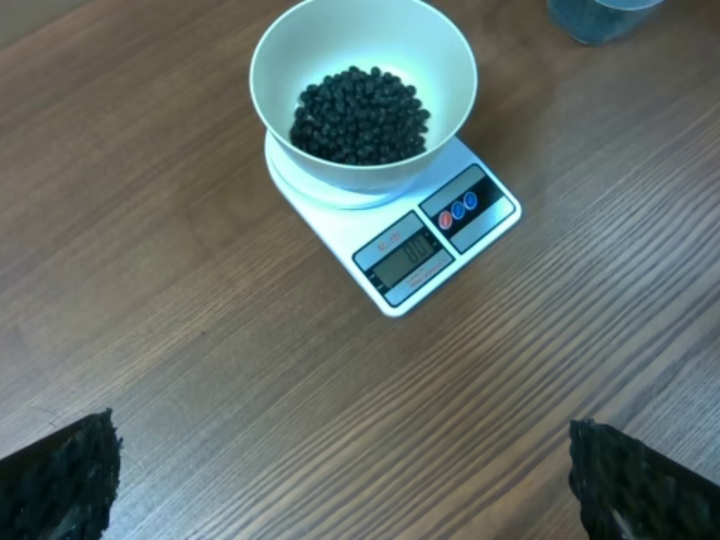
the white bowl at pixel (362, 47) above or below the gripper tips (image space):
above
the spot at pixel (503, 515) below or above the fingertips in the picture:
below
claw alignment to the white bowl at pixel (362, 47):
0.006 metres to the right, 0.062 metres up
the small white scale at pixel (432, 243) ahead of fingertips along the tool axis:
0.297 metres
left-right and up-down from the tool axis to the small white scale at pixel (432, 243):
0.064 metres to the right, 0.083 metres down
